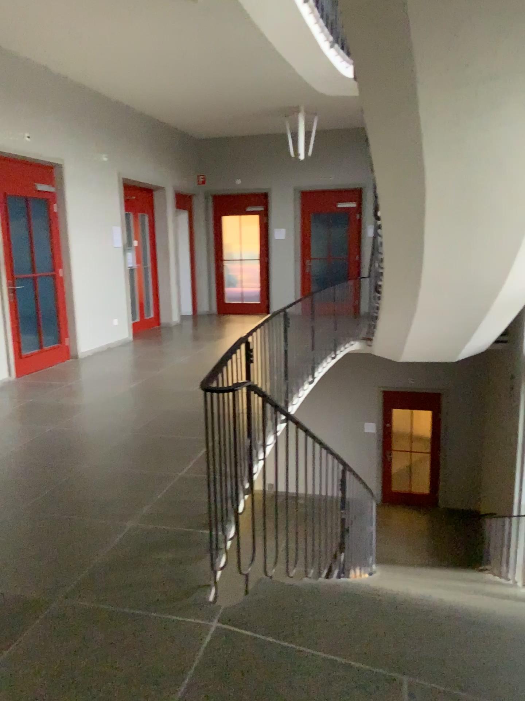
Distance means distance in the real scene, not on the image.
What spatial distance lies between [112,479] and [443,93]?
3.03m

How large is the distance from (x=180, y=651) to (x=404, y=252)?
3585mm

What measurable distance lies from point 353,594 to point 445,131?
2.79 meters

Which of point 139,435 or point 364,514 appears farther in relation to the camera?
point 364,514

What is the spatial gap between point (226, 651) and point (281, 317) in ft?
9.73

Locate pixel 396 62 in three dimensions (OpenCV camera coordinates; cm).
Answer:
(76, -158, 327)

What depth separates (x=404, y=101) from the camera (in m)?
3.52

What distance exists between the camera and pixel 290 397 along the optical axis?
4.88 meters

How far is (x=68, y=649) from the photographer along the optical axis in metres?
2.10

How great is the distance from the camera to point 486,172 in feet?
13.0

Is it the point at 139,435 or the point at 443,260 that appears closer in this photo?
the point at 139,435

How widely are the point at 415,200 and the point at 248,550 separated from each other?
9.33ft

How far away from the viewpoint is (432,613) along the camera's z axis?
7.59 feet

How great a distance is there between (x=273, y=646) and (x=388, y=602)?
54 cm

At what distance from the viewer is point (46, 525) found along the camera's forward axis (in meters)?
3.01

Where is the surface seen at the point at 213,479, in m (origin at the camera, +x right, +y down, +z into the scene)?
(-0.20, 0.58, 2.45)

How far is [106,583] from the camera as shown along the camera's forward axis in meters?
2.50

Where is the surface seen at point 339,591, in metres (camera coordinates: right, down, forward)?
(0.33, 1.04, 2.42)

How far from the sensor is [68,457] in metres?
3.93

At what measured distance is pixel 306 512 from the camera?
3.18 meters
